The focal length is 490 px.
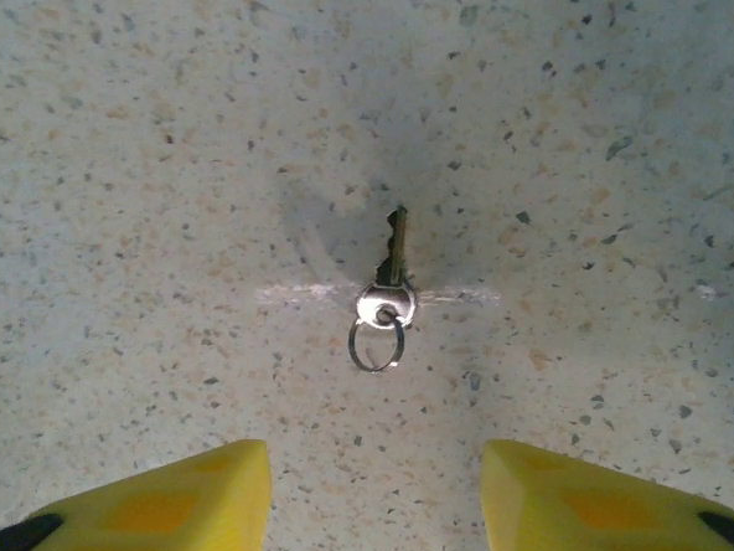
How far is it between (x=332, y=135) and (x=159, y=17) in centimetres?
4.6

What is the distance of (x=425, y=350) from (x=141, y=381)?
0.317 ft

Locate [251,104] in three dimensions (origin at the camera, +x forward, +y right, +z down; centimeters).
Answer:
(10.8, -2.6, -3.8)

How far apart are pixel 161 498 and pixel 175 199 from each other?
0.251 feet

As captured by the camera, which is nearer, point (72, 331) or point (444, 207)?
point (444, 207)

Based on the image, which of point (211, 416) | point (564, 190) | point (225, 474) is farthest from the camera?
point (211, 416)

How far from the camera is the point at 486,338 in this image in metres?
0.115

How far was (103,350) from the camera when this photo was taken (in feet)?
0.513

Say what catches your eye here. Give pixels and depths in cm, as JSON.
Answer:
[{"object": "key", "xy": [393, 268], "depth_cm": 11.2}]

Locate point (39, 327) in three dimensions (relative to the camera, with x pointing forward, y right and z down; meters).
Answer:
(0.161, -0.110, 0.017)

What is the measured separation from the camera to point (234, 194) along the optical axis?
0.118 metres

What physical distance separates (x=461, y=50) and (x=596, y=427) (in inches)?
3.58

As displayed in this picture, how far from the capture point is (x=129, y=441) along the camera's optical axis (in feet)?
0.567

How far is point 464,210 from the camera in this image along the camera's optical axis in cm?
10.3

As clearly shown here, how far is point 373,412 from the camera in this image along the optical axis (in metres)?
0.134

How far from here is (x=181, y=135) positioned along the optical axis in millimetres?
116

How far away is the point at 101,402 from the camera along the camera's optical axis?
16.8 centimetres

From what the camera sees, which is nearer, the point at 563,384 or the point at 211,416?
the point at 563,384
